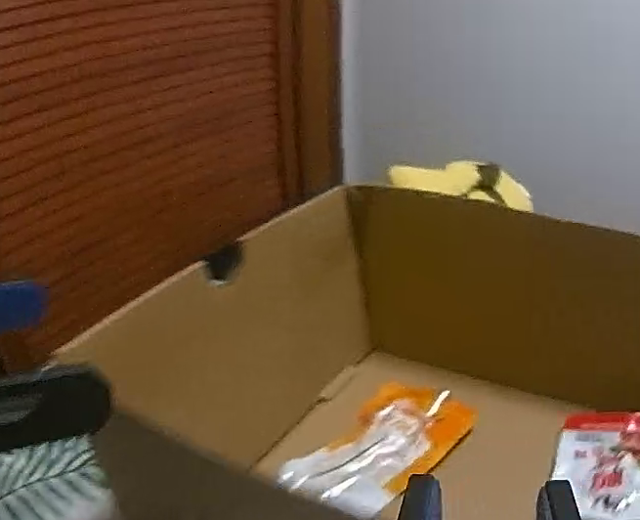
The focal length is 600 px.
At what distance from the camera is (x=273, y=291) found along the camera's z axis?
352 millimetres

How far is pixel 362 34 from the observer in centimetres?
218.5

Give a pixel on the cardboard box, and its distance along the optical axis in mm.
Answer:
(533, 298), 350 mm

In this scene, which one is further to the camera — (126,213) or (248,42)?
(248,42)

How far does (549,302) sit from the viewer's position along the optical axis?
34.4 cm

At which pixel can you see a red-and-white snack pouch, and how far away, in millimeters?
(618, 469), 281 millimeters

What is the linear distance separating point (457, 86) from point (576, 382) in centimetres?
185.0

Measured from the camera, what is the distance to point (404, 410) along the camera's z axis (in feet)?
1.150

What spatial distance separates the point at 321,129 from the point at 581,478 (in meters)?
2.009

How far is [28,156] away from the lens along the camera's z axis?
79.0 centimetres

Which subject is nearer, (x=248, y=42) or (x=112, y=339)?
(x=112, y=339)

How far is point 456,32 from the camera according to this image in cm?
196.3

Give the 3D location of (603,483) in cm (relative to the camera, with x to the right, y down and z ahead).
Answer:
(14.6, 11.7, 27.4)

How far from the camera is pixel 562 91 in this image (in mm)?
1817

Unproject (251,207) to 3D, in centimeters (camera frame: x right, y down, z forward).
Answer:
(-14.2, -10.7, 122.6)

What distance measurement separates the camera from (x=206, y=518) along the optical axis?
0.682 feet

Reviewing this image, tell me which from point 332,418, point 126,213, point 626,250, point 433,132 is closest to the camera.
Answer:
point 626,250

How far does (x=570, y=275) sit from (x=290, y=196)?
100.9cm

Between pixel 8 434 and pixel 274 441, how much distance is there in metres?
0.245
